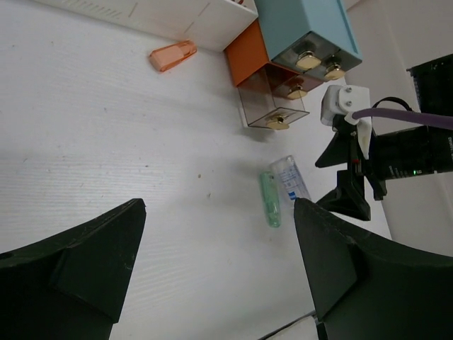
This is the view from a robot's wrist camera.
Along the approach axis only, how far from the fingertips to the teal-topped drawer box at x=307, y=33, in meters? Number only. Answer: 0.276
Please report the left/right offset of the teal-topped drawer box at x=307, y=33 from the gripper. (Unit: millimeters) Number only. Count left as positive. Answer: -107
